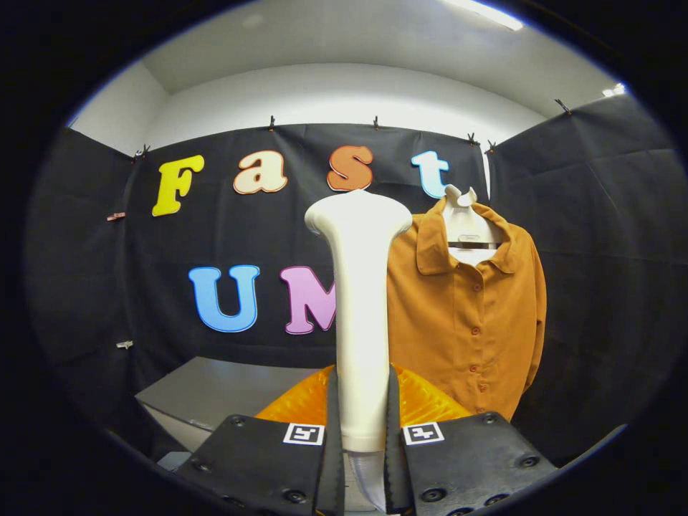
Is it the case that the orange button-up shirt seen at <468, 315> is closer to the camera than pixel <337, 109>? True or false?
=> True.
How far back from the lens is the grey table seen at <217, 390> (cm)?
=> 38.4 cm.
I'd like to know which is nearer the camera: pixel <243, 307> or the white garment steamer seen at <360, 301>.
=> The white garment steamer seen at <360, 301>.
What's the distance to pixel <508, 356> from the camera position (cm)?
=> 38.1 cm.
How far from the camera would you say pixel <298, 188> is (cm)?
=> 90.9 cm.
